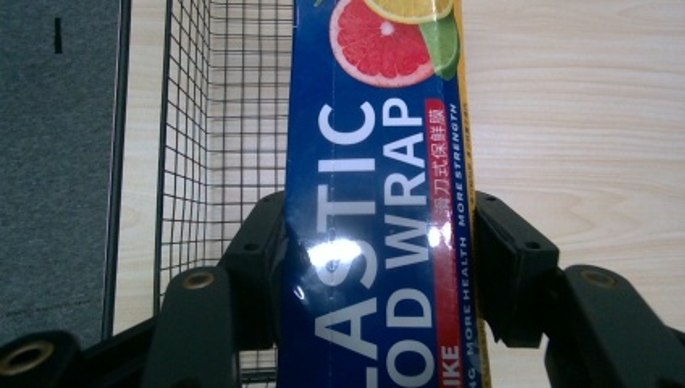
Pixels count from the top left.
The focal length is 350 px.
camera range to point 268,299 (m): 0.071
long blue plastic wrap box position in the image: 375,201
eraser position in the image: no eraser in this image
